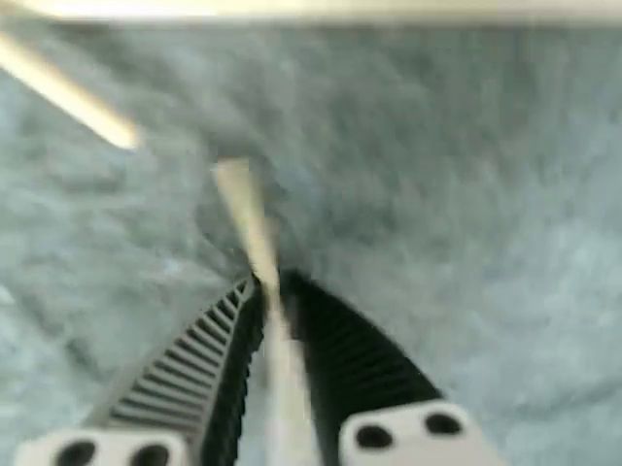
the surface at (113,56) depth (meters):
0.084
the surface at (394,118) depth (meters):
0.084
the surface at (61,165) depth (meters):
0.096
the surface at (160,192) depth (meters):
0.097
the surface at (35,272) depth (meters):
0.111
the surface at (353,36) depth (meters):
0.078
